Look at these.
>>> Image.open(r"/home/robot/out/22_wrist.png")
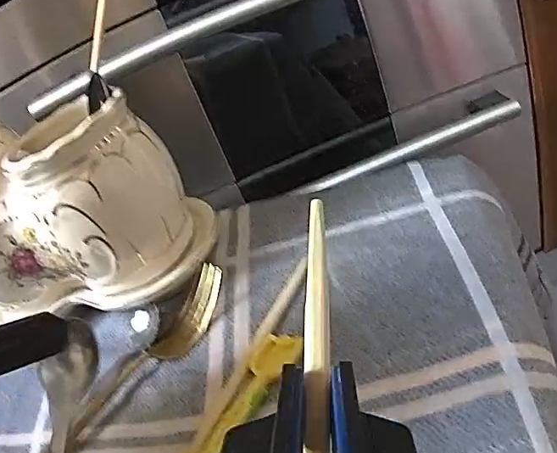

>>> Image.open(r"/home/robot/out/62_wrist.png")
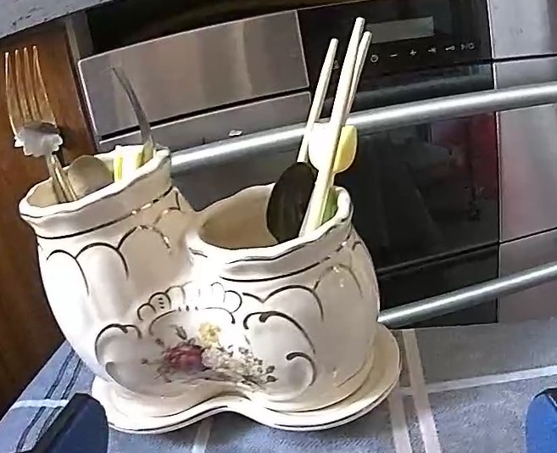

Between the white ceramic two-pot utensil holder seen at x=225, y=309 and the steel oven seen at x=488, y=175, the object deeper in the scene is the steel oven.
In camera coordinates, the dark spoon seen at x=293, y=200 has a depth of 0.26 m.
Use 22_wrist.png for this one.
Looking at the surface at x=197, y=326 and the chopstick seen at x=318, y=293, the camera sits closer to the chopstick seen at x=318, y=293.
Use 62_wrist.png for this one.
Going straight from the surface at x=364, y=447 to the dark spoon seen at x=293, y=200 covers 0.13 m.
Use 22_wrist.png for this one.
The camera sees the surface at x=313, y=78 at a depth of 0.54 m.
